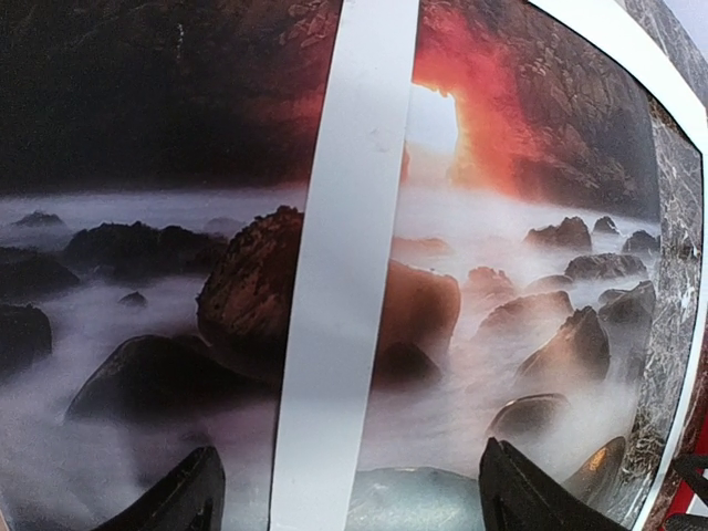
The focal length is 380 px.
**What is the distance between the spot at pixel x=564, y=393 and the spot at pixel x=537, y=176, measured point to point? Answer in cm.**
I get 8.8 centimetres.

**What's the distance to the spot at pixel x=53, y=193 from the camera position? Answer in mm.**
I'd estimate 79 millimetres.

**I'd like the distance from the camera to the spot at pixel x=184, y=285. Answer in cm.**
Close to 9.2 centimetres.

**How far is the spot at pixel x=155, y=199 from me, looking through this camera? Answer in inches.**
3.5 inches, roughly.

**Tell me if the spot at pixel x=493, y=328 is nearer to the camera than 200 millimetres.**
Yes.

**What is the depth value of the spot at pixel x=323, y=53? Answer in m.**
Its depth is about 0.099 metres.

